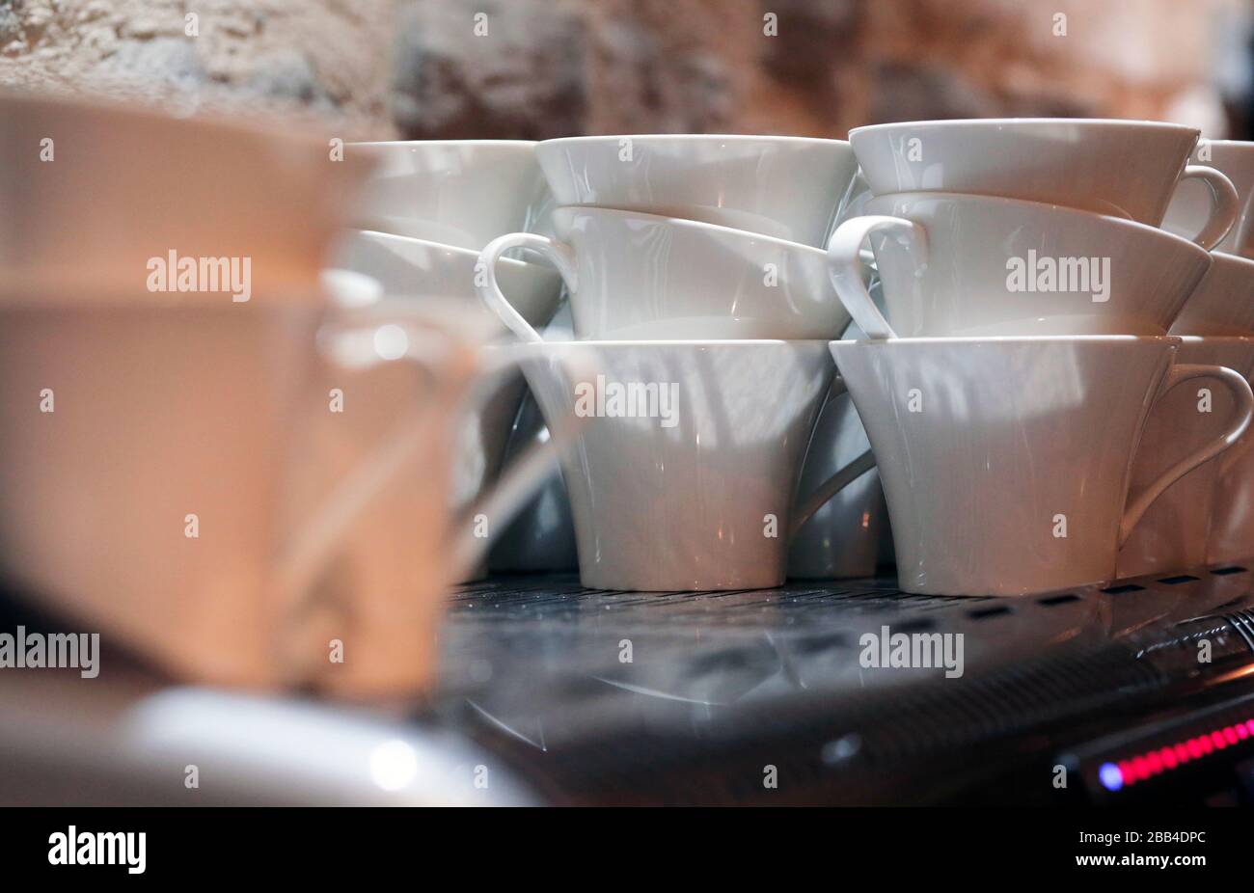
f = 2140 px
Now find how far the cup rim at (1021,340) is from the white ceramic cup at (1049,163). [inches] Return JSON. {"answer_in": 2.1}
Measure the white ceramic cup at (1049,163) for me, longest side. [inches] Return JSON. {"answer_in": 4.3}
How long is it, the cup rim at (1021,340)? [inches] Return JSON. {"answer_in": 4.0}
